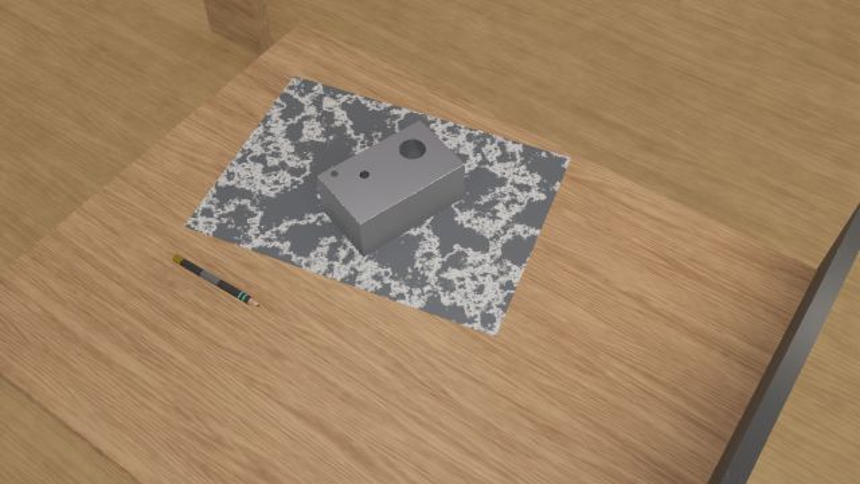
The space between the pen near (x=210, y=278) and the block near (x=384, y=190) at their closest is 5.9 in.
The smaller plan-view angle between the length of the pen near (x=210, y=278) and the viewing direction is 58°.
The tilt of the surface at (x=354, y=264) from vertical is 90°.
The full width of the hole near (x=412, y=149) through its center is 1.5 in.
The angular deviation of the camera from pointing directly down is 36°.
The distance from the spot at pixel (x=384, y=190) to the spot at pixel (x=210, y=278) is 10.1 in.
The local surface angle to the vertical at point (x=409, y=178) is 90°.
